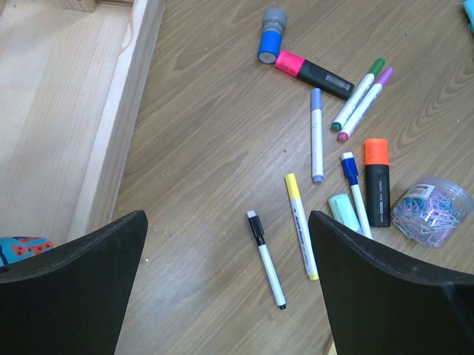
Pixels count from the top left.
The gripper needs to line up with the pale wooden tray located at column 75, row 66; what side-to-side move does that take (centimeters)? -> 21.2 cm left.
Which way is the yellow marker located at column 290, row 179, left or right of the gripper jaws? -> Right.
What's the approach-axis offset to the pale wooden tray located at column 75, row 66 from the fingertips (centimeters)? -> About 28.2 cm.
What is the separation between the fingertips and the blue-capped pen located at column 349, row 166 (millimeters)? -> About 242 mm.
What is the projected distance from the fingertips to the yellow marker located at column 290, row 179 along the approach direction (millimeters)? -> About 141 mm.
